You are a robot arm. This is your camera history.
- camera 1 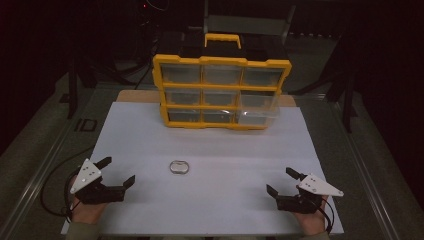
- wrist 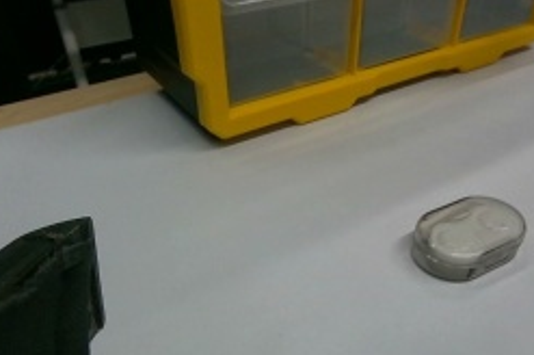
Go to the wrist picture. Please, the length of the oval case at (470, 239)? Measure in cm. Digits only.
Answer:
6.4
